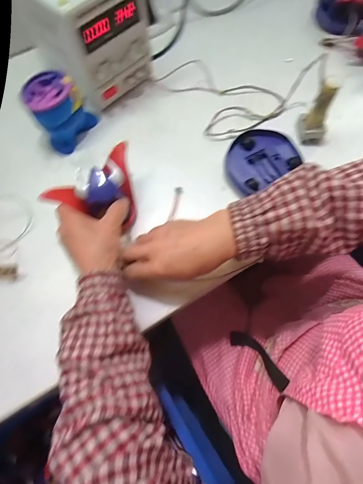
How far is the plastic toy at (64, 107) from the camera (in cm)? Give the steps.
Edges: (28, 79), (76, 146)
Actual span ≈ 13.1 cm
Span in pixels = √((76 - 28)² + (146 - 79)²) = 82 px
Focal length ≈ 280 px
Depth = focal length · actual span / span in pixels = 280 · 13.1 / 82 = 44.7 cm
